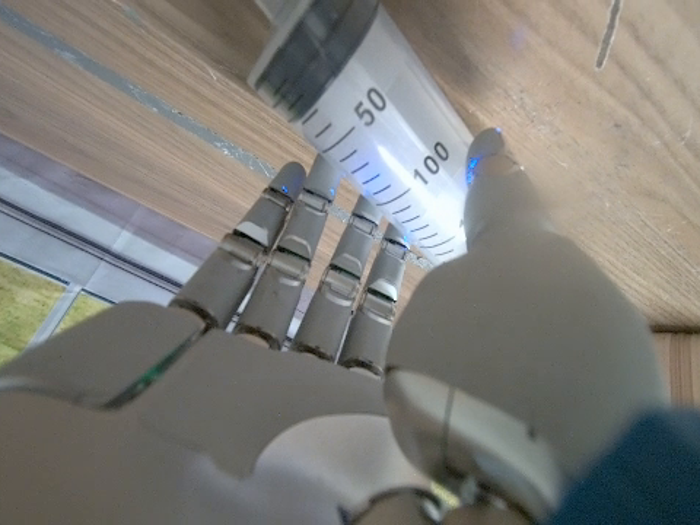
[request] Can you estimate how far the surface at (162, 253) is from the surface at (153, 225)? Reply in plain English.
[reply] Approximately 37 millimeters.
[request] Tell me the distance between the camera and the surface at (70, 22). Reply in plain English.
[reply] Roughly 195 millimeters from the viewpoint.
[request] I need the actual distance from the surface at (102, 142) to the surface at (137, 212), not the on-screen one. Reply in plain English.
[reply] About 141 millimeters apart.
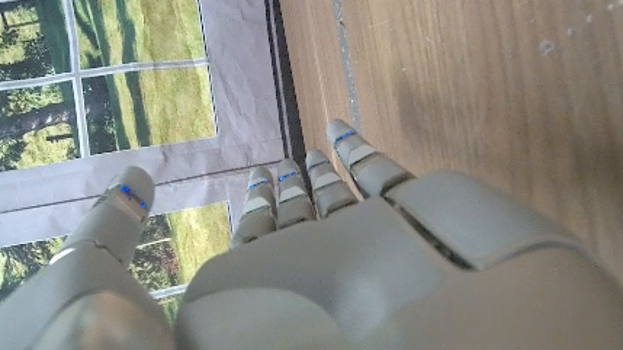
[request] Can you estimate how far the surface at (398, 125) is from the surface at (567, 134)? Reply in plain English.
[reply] Approximately 119 millimeters.
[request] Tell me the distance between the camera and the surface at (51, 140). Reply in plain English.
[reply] Roughly 448 millimeters from the viewpoint.
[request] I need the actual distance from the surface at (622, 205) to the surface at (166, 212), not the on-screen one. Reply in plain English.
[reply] About 511 millimeters apart.
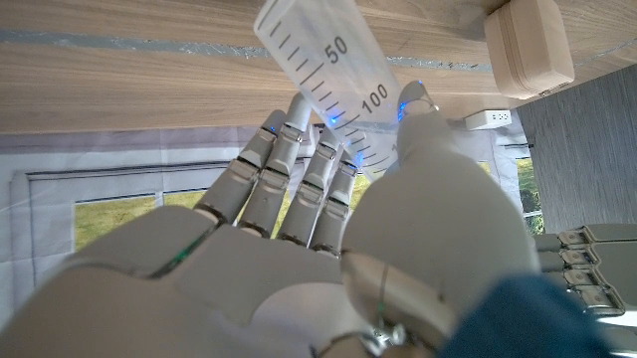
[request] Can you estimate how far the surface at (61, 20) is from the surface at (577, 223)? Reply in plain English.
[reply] Approximately 2378 millimeters.
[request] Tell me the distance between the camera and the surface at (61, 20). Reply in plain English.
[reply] Roughly 195 millimeters from the viewpoint.
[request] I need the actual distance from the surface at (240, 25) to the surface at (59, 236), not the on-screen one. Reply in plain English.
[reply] About 465 millimeters apart.
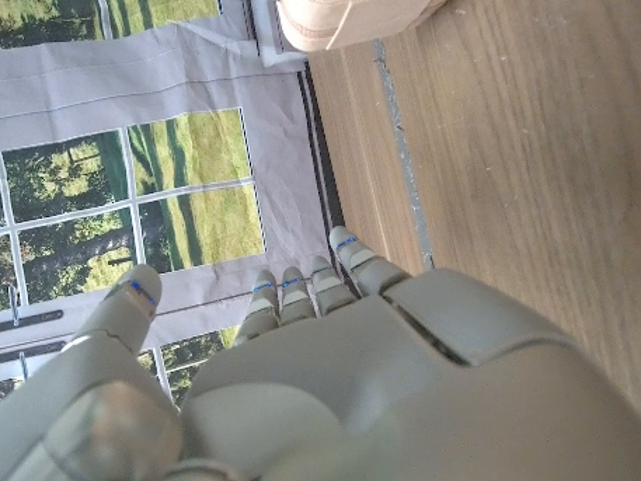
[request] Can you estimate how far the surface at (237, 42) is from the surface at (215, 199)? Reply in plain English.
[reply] Approximately 255 millimeters.
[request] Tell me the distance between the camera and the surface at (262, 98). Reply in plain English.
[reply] Roughly 538 millimeters from the viewpoint.
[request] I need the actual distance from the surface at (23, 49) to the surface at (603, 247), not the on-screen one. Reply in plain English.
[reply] About 742 millimeters apart.
